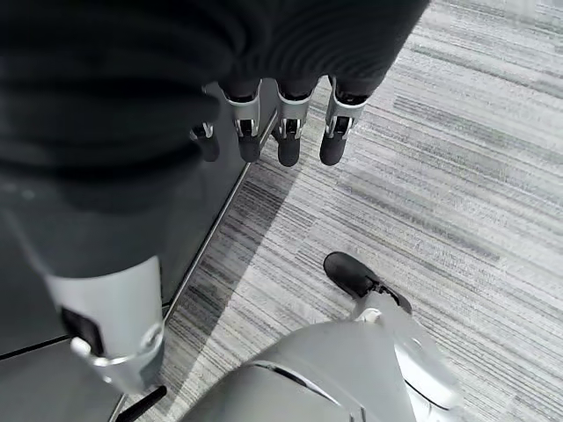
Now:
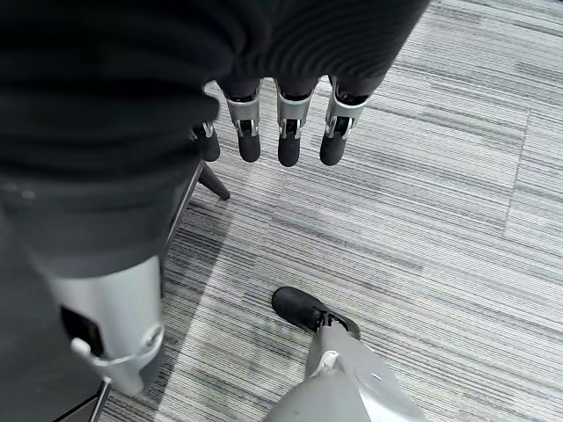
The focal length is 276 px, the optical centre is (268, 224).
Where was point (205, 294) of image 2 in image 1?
[262, 245]
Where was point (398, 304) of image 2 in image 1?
[462, 292]
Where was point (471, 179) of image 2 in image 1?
out of view
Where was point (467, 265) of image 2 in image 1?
[554, 264]
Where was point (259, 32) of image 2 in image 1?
on the gripper
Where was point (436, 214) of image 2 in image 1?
[530, 201]
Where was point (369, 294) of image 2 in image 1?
[429, 276]
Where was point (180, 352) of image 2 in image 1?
[234, 292]
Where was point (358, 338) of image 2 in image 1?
[408, 313]
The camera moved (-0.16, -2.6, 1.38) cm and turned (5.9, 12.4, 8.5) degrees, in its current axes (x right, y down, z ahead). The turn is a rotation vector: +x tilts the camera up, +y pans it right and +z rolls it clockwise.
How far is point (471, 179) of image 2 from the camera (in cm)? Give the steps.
Match in image 1: out of view, so can't triangulate
Estimated depth ≈ 59.5 cm
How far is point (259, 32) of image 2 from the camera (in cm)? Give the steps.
Match in image 1: it moves with the camera, so can't triangulate
Estimated depth ≈ 6.3 cm
